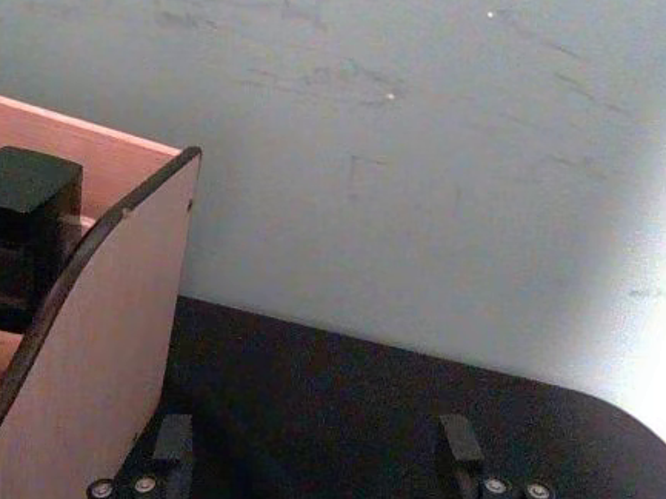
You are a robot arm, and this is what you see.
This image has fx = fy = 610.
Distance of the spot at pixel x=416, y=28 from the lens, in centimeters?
I'd estimate 31.2 centimeters.
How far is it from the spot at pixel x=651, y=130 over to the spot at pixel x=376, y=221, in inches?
~6.1 inches
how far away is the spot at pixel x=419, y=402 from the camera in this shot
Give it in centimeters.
It's 35.5 centimeters away.
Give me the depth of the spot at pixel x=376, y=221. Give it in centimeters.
The spot at pixel x=376, y=221 sits about 36.4 centimeters away.
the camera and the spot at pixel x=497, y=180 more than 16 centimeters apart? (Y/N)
Y
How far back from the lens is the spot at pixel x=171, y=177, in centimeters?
Maybe 20.9 centimeters.
